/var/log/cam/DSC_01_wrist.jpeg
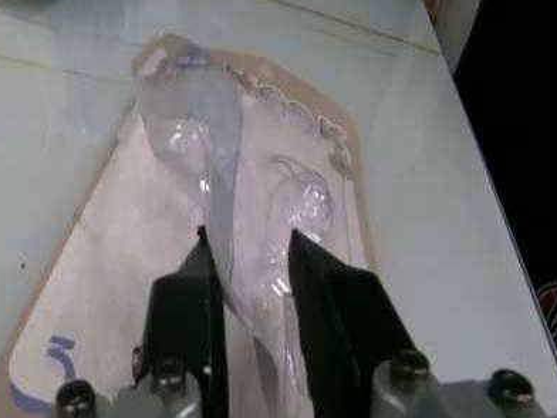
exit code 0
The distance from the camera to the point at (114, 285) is 142 mm.
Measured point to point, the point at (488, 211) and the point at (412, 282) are 78 mm apart.
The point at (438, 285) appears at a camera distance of 197 mm.
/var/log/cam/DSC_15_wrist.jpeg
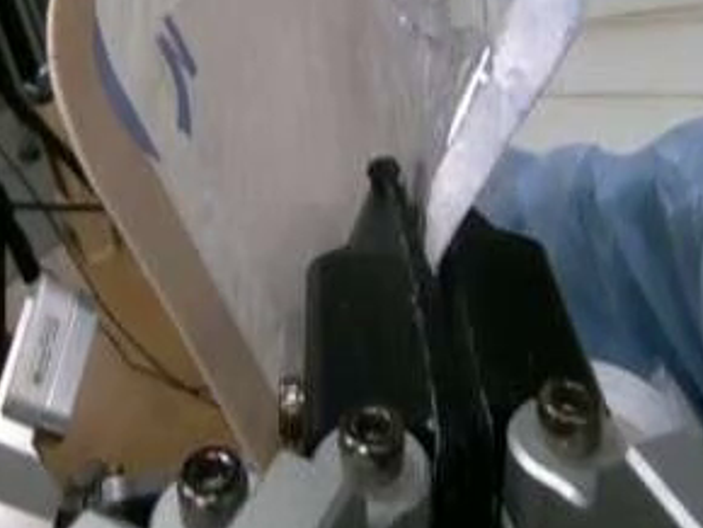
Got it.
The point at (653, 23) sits 541 mm from the camera.
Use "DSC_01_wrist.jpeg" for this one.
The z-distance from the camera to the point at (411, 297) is 186 mm.
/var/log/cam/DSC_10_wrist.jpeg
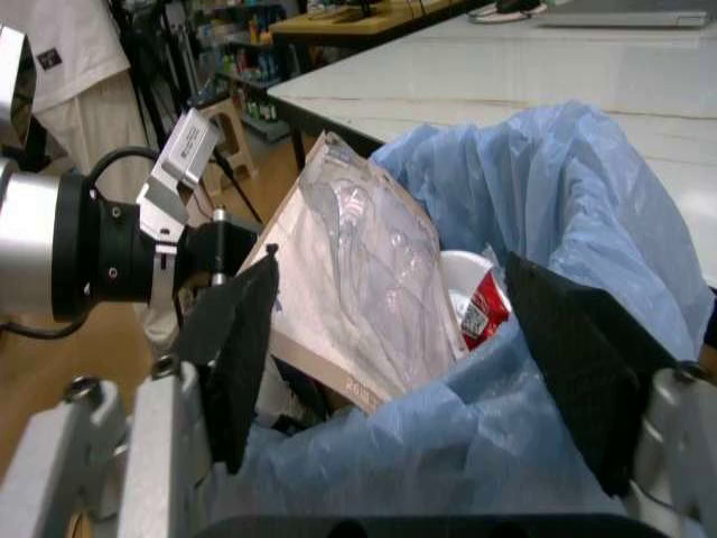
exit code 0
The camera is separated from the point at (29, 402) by 1518 mm.
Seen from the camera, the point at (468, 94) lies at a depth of 576 mm.
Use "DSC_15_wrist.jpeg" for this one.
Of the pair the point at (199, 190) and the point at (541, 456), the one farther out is the point at (199, 190).
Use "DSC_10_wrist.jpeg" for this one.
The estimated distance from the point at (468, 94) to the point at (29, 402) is 1914 mm.
